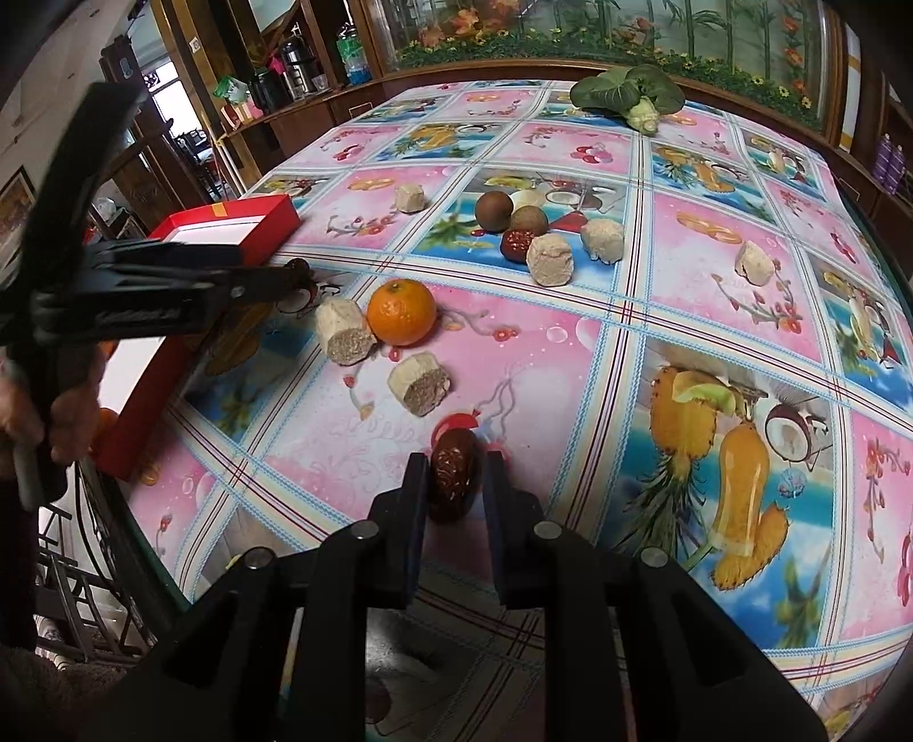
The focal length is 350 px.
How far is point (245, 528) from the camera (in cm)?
12.9
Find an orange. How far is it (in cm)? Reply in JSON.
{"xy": [400, 313], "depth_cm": 15.1}
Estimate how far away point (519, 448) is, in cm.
13.1
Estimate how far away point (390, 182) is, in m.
0.282
